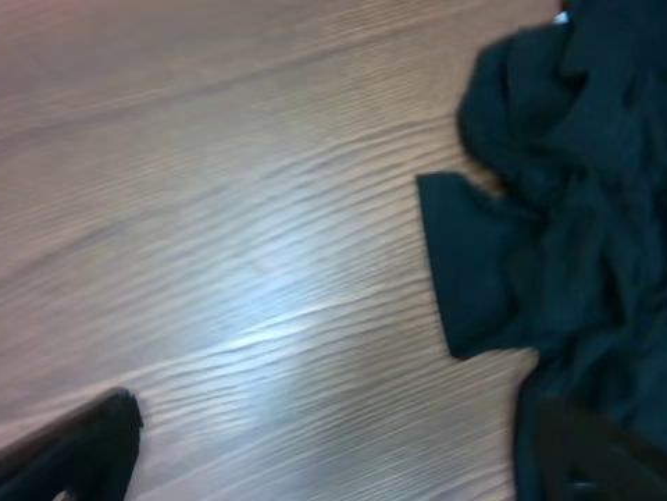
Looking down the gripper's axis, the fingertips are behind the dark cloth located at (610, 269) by 0.239 m.
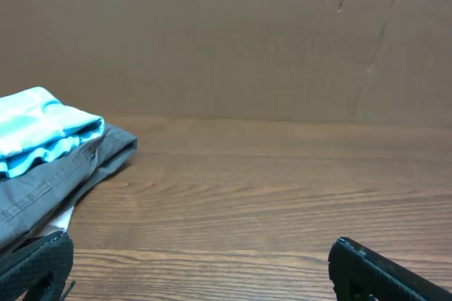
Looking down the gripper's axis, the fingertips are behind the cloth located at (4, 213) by 0.129 m.
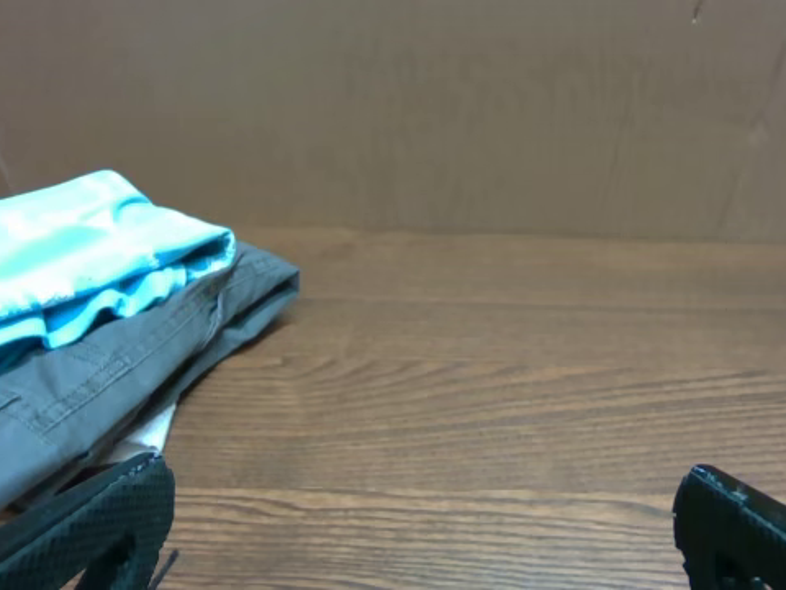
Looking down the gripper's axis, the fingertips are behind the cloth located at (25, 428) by 0.123 m.
